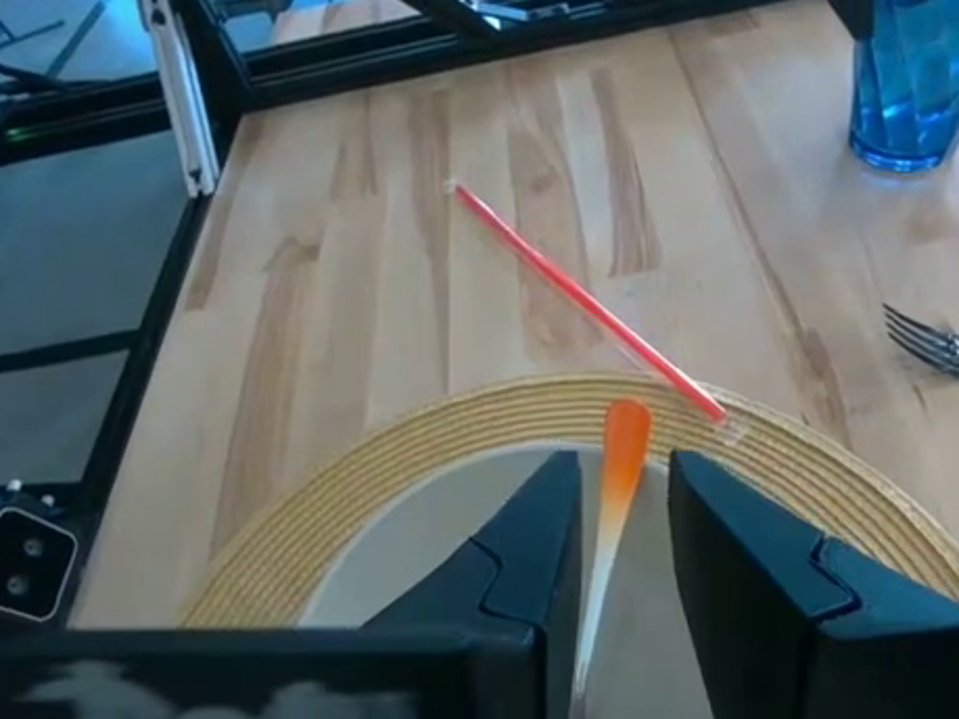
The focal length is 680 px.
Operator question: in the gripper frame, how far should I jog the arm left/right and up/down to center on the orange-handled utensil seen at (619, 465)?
right by 0.006 m, down by 0.063 m
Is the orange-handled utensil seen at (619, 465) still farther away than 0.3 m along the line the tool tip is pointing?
no
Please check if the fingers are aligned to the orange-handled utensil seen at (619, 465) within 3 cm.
no
